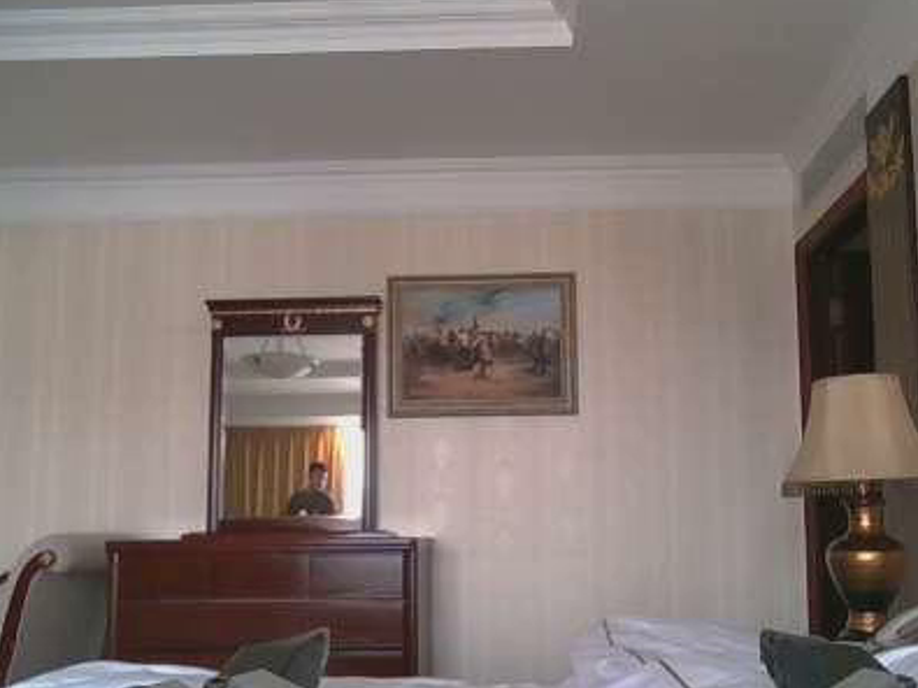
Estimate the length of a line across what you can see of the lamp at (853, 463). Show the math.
True size: about 54.9 cm
Edges: (818, 380), (902, 577)
Size in the image = sqrt((902 - 818)^2 + (577 - 380)^2) = 214 px
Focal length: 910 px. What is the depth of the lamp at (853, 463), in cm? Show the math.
Distance from the camera = focal length * true size / size in the image = 910 * 54.9 / 214 = 233.5 cm
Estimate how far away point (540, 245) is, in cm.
373.0
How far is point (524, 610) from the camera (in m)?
3.583
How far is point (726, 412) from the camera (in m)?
3.634
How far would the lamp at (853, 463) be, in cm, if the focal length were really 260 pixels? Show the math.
Distance from the camera = focal length * true size / size in the image = 260 * 54.9 / 214 = 66.7 cm
